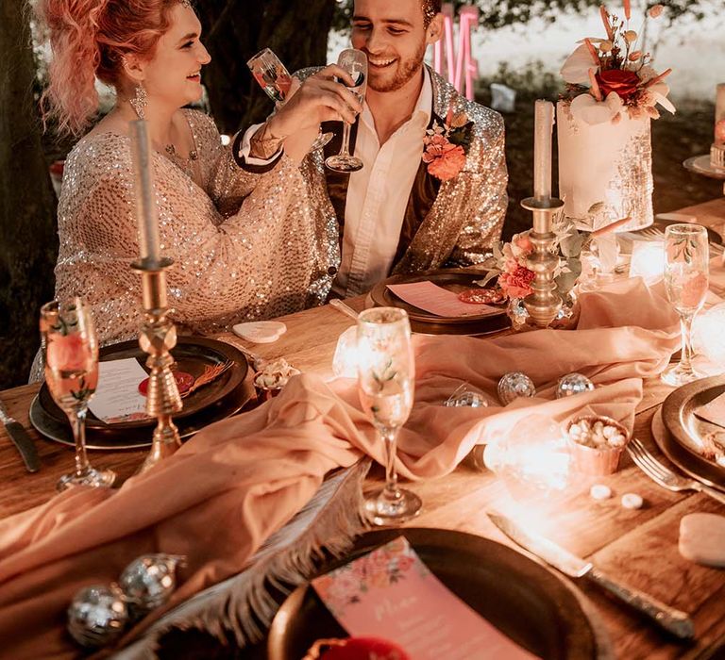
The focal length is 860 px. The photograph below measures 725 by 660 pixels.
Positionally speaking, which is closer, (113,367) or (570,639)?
(570,639)

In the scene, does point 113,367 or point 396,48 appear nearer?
point 113,367

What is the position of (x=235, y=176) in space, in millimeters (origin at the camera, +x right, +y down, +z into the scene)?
(-337, -407, 2295)

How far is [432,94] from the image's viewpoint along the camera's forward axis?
266 centimetres

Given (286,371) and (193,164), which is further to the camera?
(193,164)

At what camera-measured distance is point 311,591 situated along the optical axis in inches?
37.4

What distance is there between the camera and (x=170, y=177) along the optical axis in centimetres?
210

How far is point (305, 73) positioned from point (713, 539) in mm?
2058

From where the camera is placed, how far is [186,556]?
1.01 m

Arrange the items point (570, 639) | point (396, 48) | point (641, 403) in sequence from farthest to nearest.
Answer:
point (396, 48) → point (641, 403) → point (570, 639)

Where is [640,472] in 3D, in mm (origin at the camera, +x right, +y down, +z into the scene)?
(393, 202, 1223)

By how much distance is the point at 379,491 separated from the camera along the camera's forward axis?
1.19 meters

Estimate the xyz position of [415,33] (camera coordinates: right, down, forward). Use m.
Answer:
(0.16, -0.89, 2.58)

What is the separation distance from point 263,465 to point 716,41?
250 inches

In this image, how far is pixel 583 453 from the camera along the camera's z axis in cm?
119

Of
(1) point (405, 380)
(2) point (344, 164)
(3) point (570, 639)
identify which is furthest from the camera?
(2) point (344, 164)

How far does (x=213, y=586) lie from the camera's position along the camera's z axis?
968 millimetres

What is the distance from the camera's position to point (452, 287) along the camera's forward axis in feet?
6.57

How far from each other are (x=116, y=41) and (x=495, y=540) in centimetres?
163

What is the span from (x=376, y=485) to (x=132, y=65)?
1422 millimetres

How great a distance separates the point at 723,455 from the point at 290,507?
1.94 ft

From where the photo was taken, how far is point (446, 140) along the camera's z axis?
2555 mm

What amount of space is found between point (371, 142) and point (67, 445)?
1.58 m
